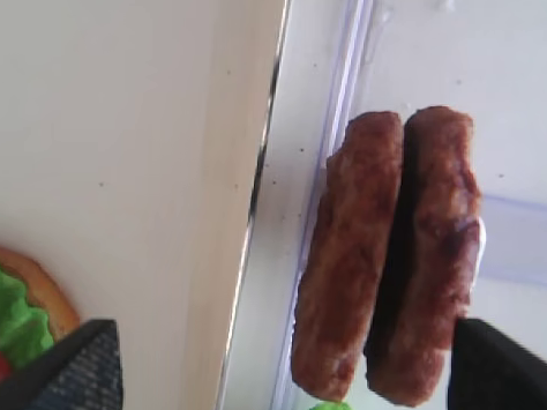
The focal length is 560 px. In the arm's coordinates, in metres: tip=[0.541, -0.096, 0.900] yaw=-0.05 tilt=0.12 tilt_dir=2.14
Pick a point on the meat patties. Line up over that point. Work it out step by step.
Meat patties: pixel (353, 247)
Going straight down, the gripper lands at: (301, 225)
Offset right in the picture ≈ 0.015 m
Offset up in the picture ≈ 0.018 m, after correcting for the viewing angle (in raw pixels, the point is below the landing spot)
Picture right, in the arm's axes = (cos(yaw), sin(yaw)) = (cos(-0.05), sin(-0.05)) = (0.999, -0.050)
Picture up, in the arm's axes = (-sin(yaw), cos(yaw)) = (0.050, 0.999)
Move = offset right · picture right + offset up · picture up = 0.015 · (0.999, -0.050) + 0.018 · (0.050, 0.999) = (0.016, 0.017) m
Target = tip + move = (0.541, -0.096) + (0.016, 0.017) = (0.557, -0.079) m
Distance to move = √(0.016² + 0.017²) = 0.023 m
Lined up before the move (within 0.02 m)? 0.023 ≥ 0.02, so no
